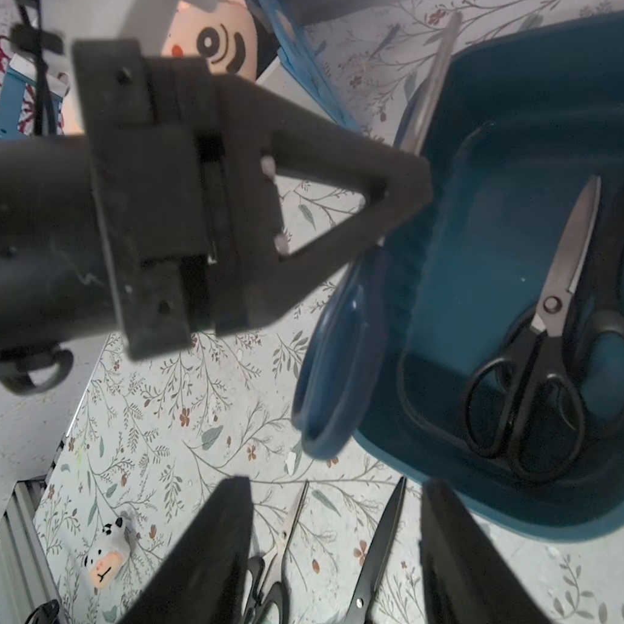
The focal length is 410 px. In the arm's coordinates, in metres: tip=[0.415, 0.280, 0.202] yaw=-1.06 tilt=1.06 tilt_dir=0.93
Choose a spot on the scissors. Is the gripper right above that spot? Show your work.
Scissors: pixel (269, 594)
Spot straight below the gripper: (498, 495)
Error right in the image: about -0.191 m
Error up in the image: about -0.065 m
Image right, in the arm's axes = (cos(yaw), sin(yaw)) = (cos(-1.06), sin(-1.06)) = (0.489, -0.872)
Image up, in the arm's axes = (-sin(yaw), cos(yaw)) = (0.872, 0.489)
Move = error right * image right + error up * image up = -0.191 * (0.489, -0.872) + (-0.065) * (0.872, 0.489) = (-0.150, 0.135) m
New position = tip + move = (0.415, 0.280) + (-0.150, 0.135) = (0.265, 0.415) m
Length of the move = sqrt((-0.150)^2 + 0.135^2) = 0.202 m
Lined up (within 0.02 m)? 0.202 >= 0.02, so no
